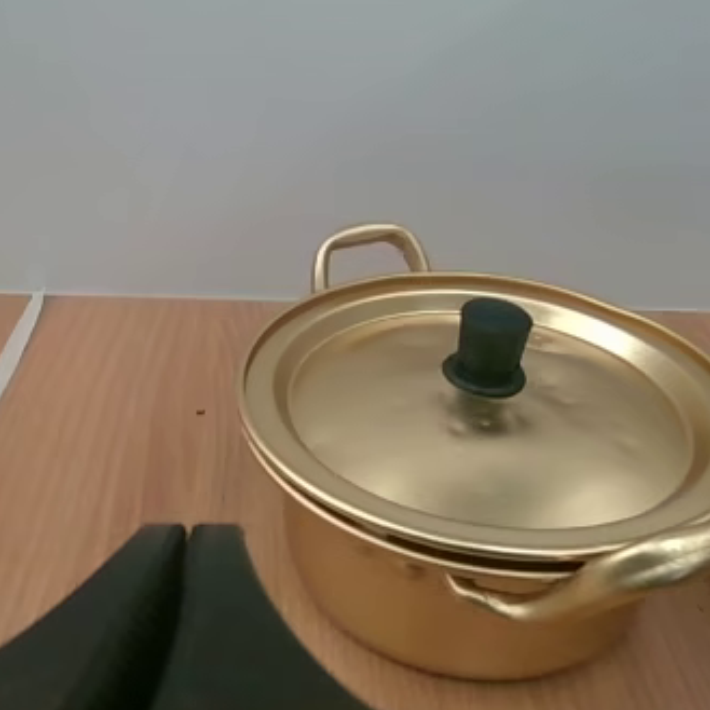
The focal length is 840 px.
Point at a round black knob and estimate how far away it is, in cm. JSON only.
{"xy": [497, 326], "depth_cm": 26.6}
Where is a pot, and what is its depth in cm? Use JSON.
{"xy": [503, 460], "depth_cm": 25.0}
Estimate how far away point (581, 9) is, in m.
0.41
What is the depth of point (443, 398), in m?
0.27
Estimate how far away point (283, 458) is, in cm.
25.2
